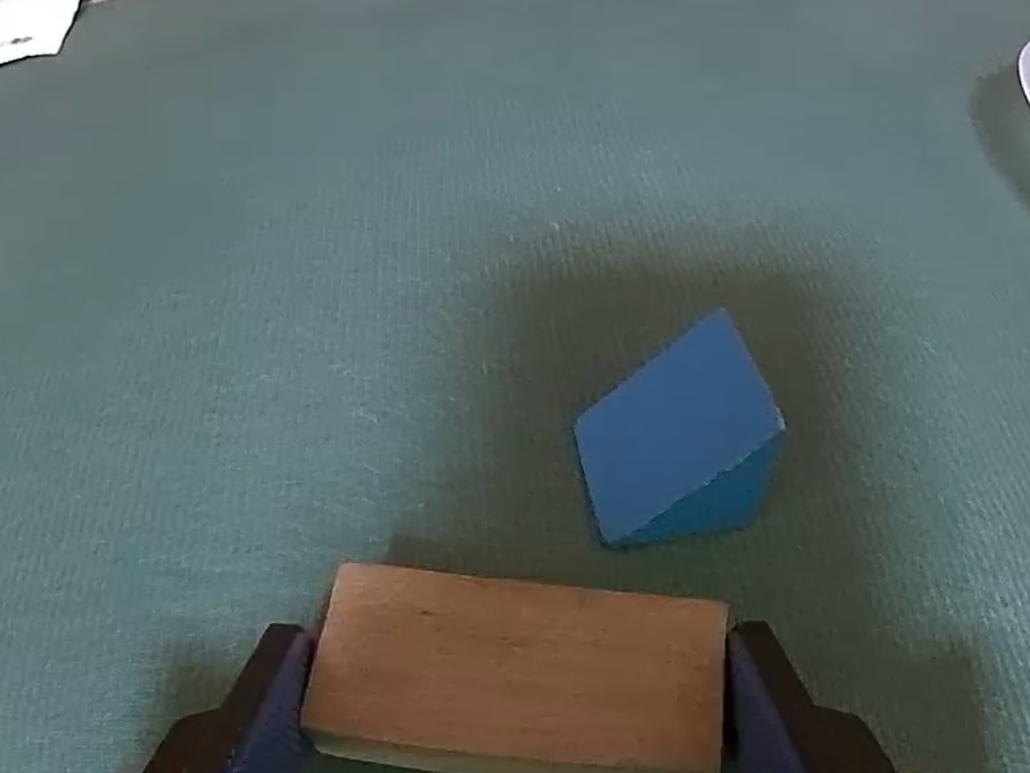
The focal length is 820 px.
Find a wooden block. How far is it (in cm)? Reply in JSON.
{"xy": [516, 693], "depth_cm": 10.8}
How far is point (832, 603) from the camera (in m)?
0.132
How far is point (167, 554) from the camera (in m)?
0.141
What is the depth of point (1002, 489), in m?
0.146
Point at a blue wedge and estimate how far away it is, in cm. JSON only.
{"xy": [680, 432], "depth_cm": 13.7}
